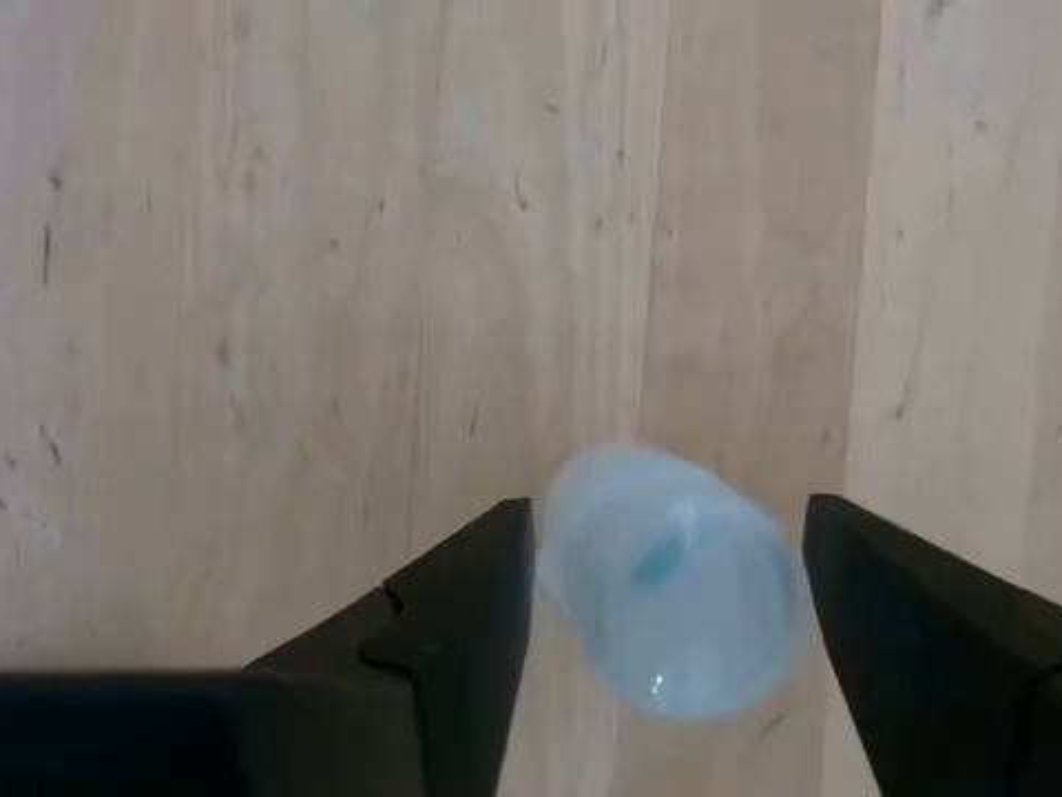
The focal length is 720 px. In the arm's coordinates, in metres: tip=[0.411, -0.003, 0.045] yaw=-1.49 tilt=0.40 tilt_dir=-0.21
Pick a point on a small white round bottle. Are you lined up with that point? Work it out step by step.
Small white round bottle: pixel (671, 578)
Where the gripper would land: (668, 528)
Error right in the picture ≈ 0.000 m
Error up in the picture ≈ -0.007 m
Picture right, in the arm's axes = (cos(yaw), sin(yaw)) = (cos(-1.49), sin(-1.49)) = (0.081, -0.997)
Picture up, in the arm's axes = (-sin(yaw), cos(yaw)) = (0.997, 0.081)
Move = error right × picture right + error up × picture up = 0.000 × (0.081, -0.997) + (-0.007) × (0.997, 0.081) = (-0.007, -0.001) m
Target = tip + move = (0.411, -0.003) + (-0.007, -0.001) = (0.404, -0.004) m
Distance to move = √((-0.007)² + (-0.001)²) = 0.007 m
Lined up (within 0.02 m)? 0.007 < 0.02, so yes
